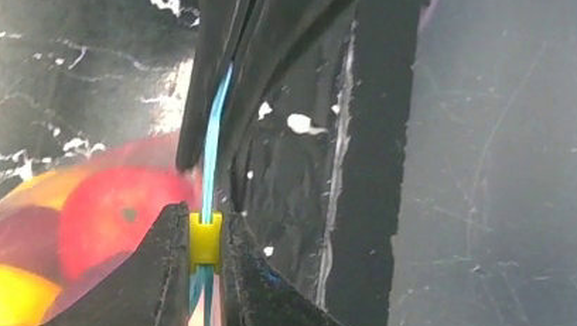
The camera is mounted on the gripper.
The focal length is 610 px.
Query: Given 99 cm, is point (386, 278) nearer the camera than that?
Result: yes
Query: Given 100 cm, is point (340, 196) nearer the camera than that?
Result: yes
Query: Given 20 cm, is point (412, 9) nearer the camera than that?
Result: no
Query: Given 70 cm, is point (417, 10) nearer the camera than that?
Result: yes
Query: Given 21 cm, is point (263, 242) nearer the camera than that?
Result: no
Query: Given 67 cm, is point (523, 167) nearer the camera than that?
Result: yes
